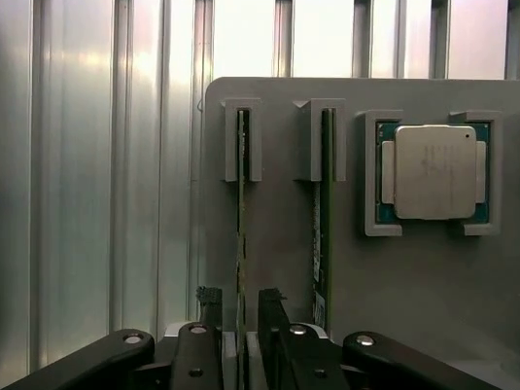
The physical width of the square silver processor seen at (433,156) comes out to 3.8 cm.
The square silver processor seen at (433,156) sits 17.3 cm from the camera.
